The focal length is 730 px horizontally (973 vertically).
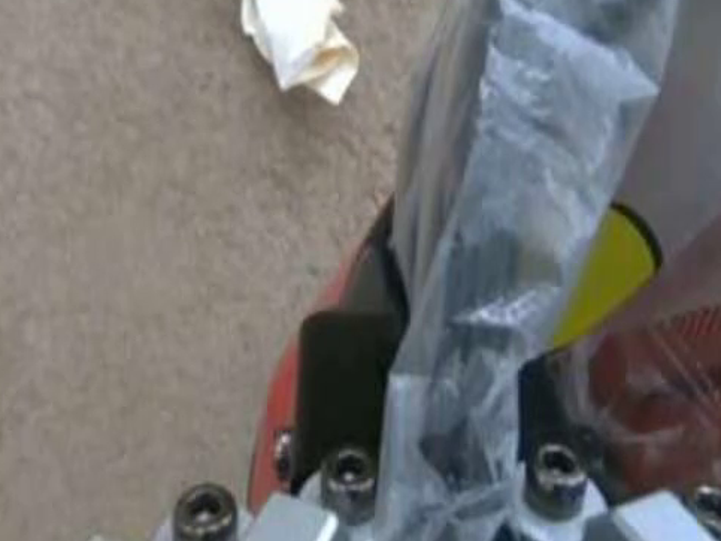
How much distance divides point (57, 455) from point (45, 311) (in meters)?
0.061

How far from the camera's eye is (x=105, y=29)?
459mm

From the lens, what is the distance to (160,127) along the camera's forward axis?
1.463ft

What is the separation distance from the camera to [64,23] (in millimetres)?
454

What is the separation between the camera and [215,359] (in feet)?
1.341

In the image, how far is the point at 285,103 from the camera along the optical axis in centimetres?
47.0

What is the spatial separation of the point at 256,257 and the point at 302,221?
34 mm

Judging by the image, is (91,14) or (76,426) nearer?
(76,426)

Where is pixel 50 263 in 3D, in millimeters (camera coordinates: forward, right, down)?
(404, -174, -3)

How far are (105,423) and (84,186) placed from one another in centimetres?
10.9

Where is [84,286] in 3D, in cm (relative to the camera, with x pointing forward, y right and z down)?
(40.5, -15.5, 0.7)

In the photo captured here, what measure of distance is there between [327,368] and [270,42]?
36.5 centimetres

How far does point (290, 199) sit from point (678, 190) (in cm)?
32.0

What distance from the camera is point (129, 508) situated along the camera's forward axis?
1.231 feet

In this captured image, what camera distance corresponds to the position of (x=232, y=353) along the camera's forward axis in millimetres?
412

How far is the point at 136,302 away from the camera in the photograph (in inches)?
16.10

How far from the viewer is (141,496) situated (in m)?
0.377

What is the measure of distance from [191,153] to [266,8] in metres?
0.086

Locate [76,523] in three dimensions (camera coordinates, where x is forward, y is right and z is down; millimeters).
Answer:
(367, -146, 98)

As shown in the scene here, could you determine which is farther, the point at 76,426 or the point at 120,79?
the point at 120,79
